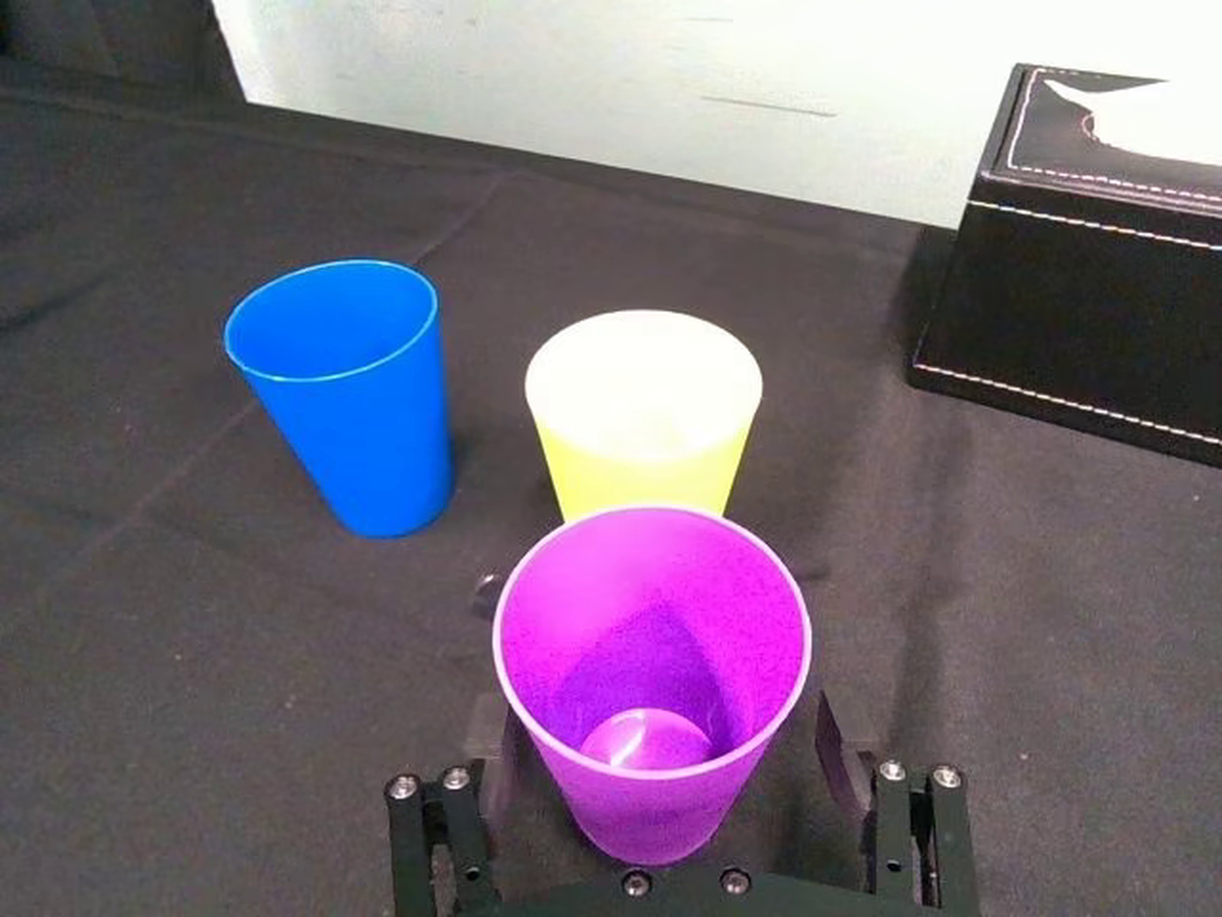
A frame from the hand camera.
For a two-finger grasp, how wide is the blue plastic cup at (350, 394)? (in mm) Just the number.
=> 59
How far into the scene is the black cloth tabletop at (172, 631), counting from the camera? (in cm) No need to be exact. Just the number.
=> 25
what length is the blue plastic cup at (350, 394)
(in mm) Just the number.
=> 92
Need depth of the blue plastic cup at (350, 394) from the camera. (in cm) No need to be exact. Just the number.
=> 22
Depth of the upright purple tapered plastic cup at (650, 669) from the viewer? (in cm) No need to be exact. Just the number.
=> 21
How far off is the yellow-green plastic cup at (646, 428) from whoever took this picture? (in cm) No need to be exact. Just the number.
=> 25
